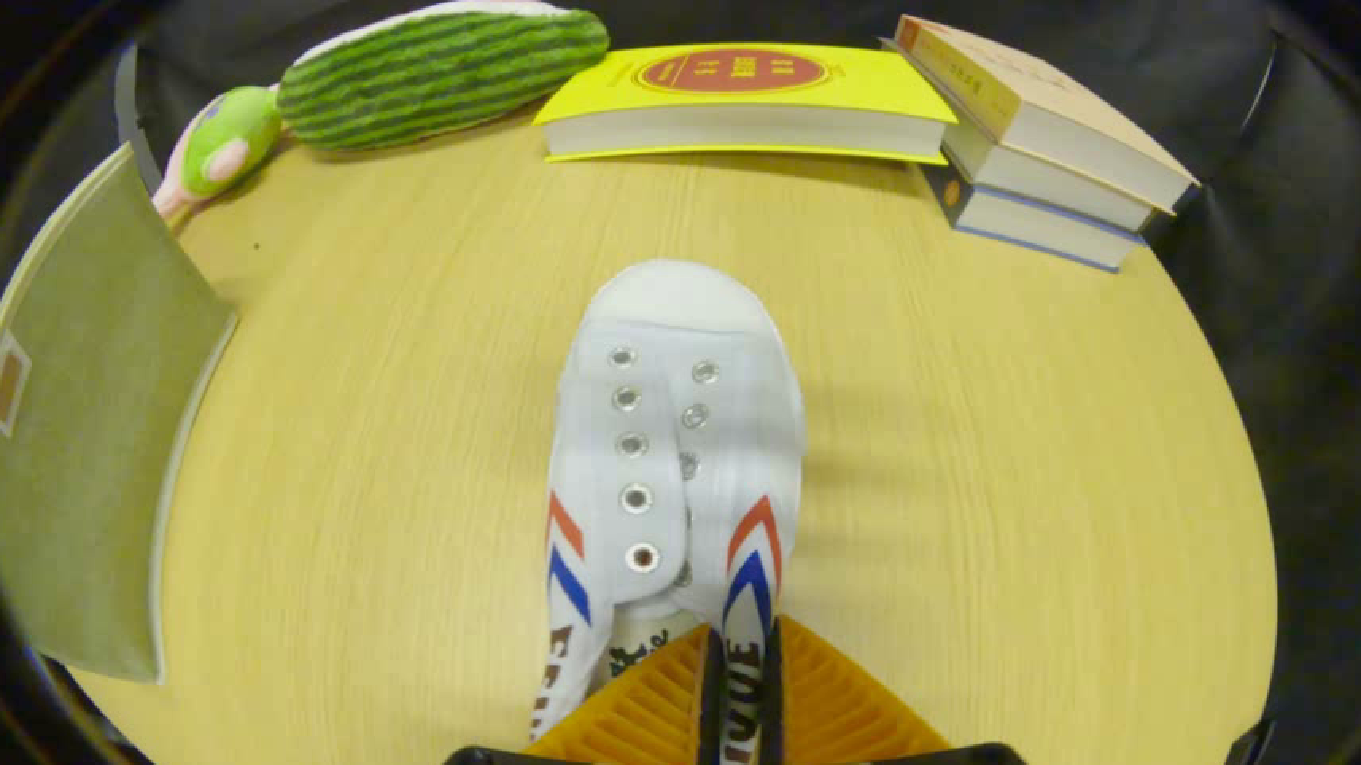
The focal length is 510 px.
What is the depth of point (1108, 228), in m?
0.27
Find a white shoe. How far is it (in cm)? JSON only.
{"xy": [636, 595], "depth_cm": 13.3}
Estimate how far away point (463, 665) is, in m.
0.15
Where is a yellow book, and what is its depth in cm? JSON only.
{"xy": [679, 97], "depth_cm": 27.0}
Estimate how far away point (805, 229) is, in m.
0.29
